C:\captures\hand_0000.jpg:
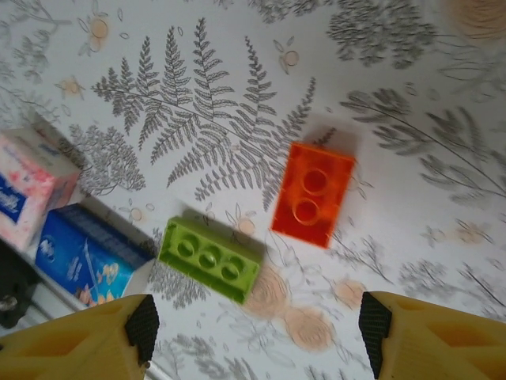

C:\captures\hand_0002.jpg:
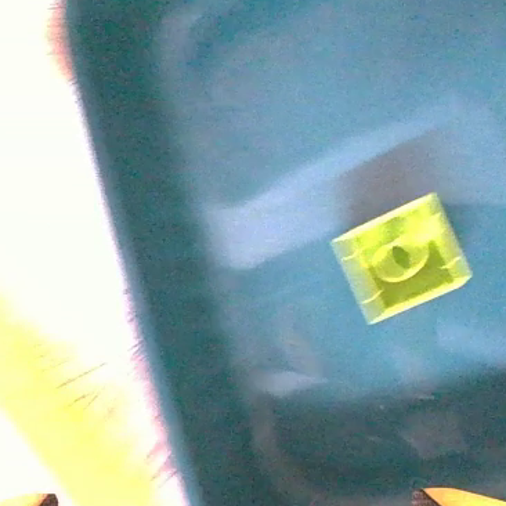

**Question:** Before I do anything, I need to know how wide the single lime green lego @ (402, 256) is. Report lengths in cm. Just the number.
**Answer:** 4.1

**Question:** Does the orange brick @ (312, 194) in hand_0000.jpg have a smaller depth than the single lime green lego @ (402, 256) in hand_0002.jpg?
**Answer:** Yes.

